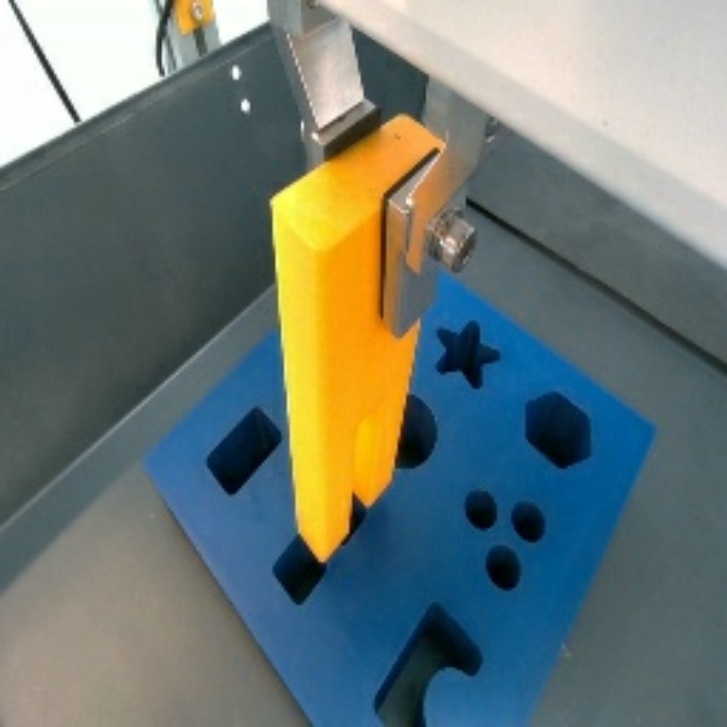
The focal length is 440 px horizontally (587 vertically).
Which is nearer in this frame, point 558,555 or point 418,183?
point 418,183

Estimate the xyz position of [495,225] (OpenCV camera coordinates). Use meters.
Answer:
(0.142, -0.105, 0.449)

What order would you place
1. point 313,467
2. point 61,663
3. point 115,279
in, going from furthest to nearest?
point 115,279
point 61,663
point 313,467

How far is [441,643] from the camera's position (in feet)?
0.830

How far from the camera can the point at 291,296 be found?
12.6cm

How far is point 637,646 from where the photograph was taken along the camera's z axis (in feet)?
0.858

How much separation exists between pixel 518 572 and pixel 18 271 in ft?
1.081

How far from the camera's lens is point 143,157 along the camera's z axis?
1.021 feet

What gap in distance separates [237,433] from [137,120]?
0.578ft

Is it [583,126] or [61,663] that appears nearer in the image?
[583,126]

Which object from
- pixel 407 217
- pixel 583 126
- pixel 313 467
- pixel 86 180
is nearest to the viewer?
pixel 583 126

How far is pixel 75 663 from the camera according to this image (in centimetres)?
26.4

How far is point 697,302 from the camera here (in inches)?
14.09

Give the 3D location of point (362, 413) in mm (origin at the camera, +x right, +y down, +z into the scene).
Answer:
(3, 14, 171)

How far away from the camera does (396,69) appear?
1.471 feet

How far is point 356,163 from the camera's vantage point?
0.403 feet

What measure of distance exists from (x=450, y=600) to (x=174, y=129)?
0.983 ft

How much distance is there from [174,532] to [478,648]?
0.204 meters

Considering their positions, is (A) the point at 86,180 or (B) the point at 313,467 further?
(A) the point at 86,180

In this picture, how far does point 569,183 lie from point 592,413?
20.3 cm

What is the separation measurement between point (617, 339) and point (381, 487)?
0.259 meters

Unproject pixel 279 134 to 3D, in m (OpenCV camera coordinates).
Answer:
(-0.065, -0.148, 0.381)

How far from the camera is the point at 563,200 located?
412 mm
